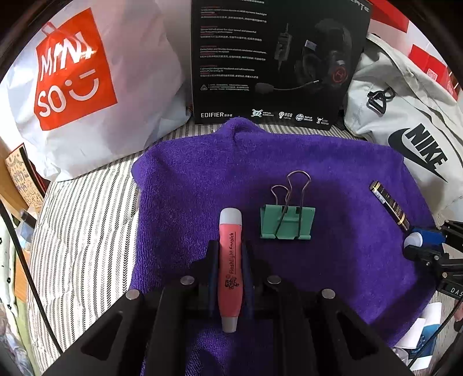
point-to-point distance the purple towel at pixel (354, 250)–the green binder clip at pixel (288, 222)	7.7 cm
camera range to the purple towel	12.9 cm
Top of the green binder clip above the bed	2.7 cm
